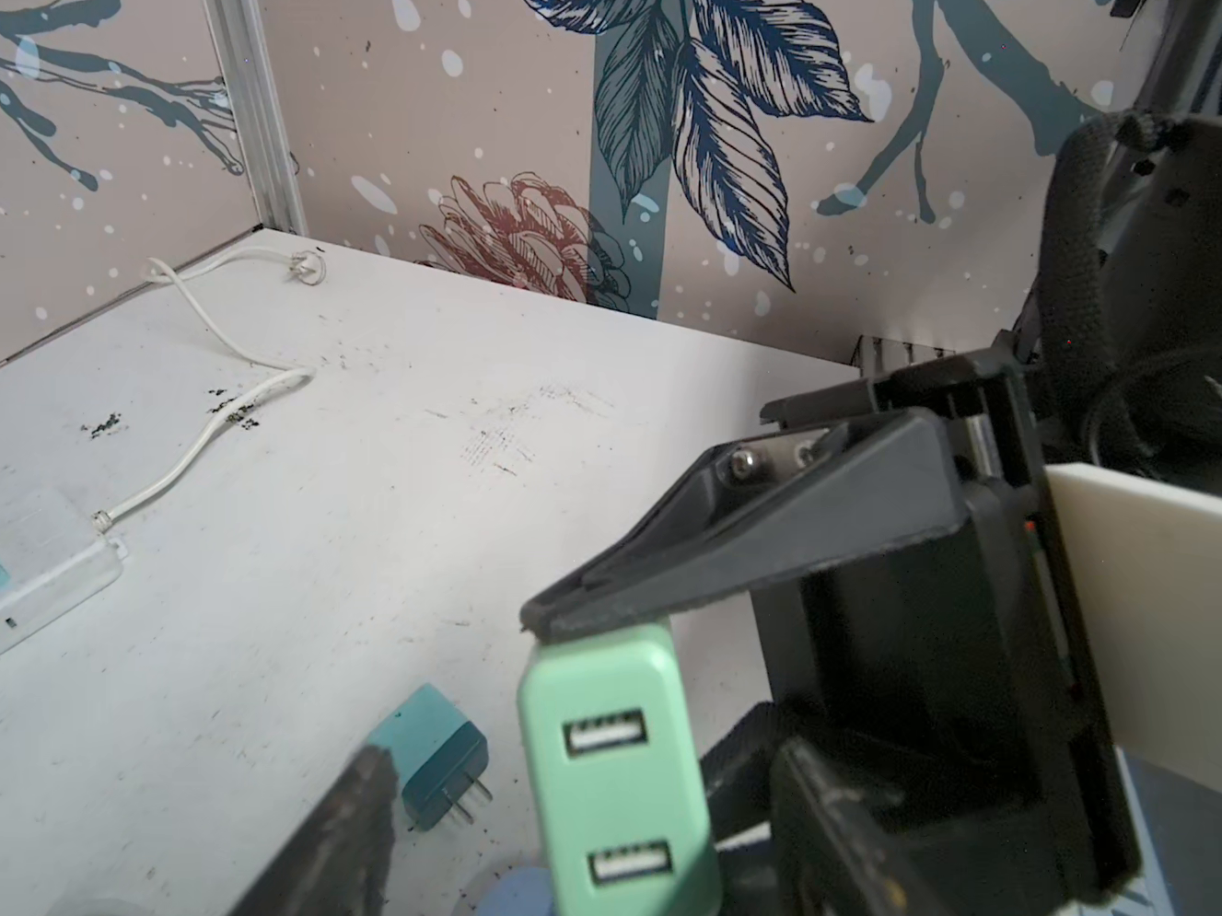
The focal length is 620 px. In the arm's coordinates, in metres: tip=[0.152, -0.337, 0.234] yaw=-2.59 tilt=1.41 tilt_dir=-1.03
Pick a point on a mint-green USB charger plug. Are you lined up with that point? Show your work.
Mint-green USB charger plug: pixel (599, 694)
Spot straight below the gripper: (575, 773)
Gap right in the picture: about 0.002 m
Gap up in the picture: about 0.006 m
Picture right, in the arm's axes = (cos(yaw), sin(yaw)) = (cos(-2.59), sin(-2.59)) = (-0.852, -0.524)
Picture up, in the arm's axes = (-sin(yaw), cos(yaw)) = (0.524, -0.852)
Move = gap right * picture right + gap up * picture up = 0.002 * (-0.852, -0.524) + 0.006 * (0.524, -0.852) = (0.001, -0.006) m
Target = tip + move = (0.152, -0.337) + (0.001, -0.006) = (0.153, -0.343) m
Length of the move = sqrt(0.001^2 + (-0.006)^2) = 0.006 m
Lined up (within 0.02 m)? 0.006 < 0.02, so yes
